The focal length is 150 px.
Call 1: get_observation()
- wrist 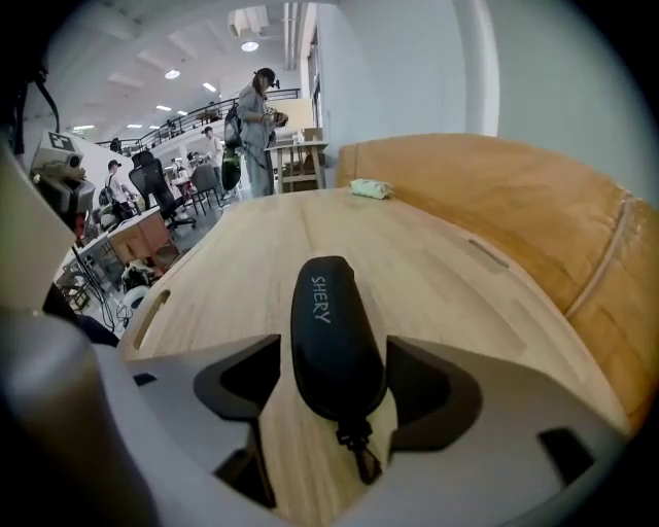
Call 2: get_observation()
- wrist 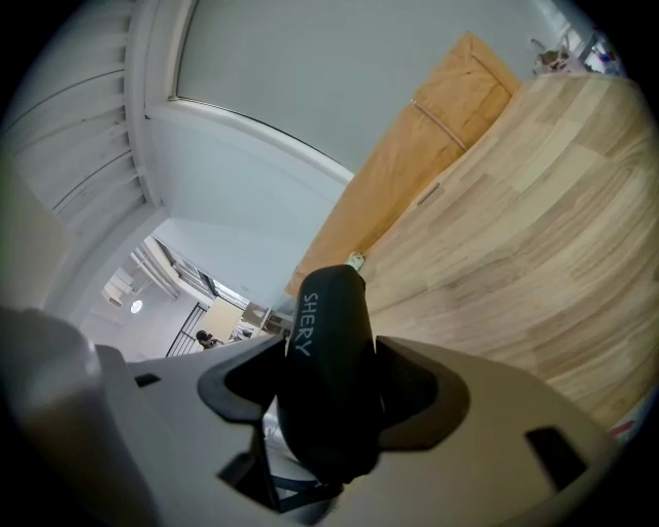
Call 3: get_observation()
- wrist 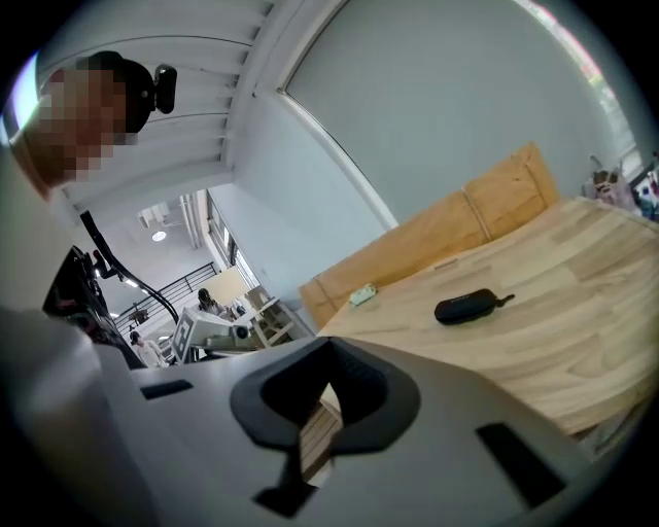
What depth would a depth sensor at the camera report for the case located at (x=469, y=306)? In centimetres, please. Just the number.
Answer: 28.9
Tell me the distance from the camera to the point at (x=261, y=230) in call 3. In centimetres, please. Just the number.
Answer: 174.3
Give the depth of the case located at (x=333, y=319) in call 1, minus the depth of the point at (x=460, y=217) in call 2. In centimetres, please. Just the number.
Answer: -20.9
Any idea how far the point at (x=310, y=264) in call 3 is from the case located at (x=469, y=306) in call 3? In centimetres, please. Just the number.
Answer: 122.8
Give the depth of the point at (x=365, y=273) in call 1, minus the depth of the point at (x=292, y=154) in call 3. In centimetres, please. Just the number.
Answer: -79.3
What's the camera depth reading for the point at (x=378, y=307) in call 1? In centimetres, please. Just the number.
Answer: 18.6
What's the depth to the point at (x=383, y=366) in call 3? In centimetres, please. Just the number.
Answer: 6.6
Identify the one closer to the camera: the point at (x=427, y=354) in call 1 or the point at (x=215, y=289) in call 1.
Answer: point at (x=427, y=354) in call 1
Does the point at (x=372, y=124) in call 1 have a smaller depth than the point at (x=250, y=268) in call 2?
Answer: Yes.
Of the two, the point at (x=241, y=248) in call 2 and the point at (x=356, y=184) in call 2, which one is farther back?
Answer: point at (x=241, y=248) in call 2
